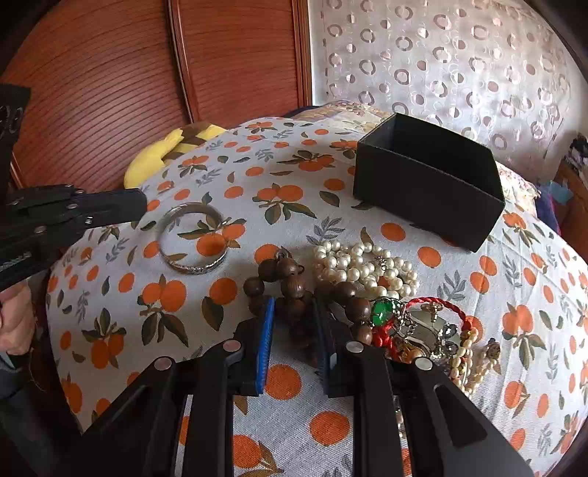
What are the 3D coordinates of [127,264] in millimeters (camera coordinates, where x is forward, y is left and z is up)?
(172, 156, -16)

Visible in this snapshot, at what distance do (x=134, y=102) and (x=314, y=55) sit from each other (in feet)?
6.226

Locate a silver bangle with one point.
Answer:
[193, 238]

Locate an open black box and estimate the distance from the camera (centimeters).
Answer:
(430, 179), 13.8 centimeters

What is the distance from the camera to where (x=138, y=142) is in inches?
23.77

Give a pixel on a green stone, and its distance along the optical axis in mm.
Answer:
[382,312], 110 mm

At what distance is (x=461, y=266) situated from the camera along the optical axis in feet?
0.470

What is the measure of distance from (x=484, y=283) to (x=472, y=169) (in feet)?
0.464

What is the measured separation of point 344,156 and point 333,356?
0.239m

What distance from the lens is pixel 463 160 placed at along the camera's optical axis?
191mm

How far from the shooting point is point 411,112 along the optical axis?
150.8 centimetres

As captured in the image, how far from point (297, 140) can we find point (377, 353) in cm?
29.2

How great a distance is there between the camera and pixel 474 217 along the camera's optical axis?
0.129 metres

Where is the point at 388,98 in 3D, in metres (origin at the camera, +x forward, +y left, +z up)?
(1.550, -0.841, 1.319)

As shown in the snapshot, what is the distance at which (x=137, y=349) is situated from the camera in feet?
0.396

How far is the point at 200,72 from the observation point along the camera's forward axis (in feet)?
1.999

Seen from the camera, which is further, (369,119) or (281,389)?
(369,119)

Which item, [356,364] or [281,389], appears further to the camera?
[281,389]

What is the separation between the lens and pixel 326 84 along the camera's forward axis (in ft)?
5.850

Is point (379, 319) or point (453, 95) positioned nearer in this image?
point (379, 319)
